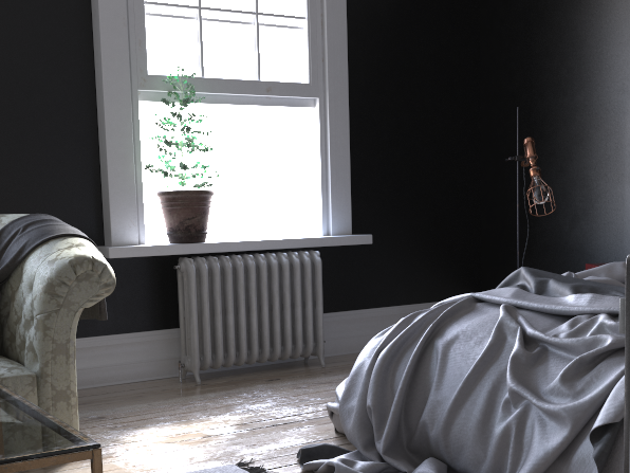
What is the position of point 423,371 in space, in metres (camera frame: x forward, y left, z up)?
(4.01, -0.47, -0.58)

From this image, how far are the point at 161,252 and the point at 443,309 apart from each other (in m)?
2.35

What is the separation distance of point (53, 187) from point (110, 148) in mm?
431

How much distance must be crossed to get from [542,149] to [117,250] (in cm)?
334

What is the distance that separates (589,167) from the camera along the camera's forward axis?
6.81 metres

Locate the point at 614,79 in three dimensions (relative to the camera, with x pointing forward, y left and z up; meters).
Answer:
(6.60, -2.10, 1.09)

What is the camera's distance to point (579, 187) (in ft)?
22.6

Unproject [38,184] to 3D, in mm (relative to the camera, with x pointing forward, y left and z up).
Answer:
(5921, 1714, 316)

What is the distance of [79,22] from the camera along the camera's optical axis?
19.9ft

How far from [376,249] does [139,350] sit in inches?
81.0

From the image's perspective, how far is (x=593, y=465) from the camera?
3064 mm

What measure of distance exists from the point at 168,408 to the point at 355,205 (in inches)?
97.2

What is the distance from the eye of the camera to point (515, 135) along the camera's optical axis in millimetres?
7457

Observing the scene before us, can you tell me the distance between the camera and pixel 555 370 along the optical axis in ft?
11.3

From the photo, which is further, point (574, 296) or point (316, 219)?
point (316, 219)

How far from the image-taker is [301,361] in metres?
6.84

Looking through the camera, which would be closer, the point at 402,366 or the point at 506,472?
the point at 506,472

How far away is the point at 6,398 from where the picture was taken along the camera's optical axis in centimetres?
297

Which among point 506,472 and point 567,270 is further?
point 567,270

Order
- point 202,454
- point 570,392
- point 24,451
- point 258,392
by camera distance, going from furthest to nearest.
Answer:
point 258,392 → point 202,454 → point 570,392 → point 24,451

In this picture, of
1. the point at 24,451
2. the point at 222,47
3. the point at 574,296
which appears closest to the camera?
the point at 24,451

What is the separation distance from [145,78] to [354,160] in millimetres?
1760

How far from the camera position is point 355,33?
714cm
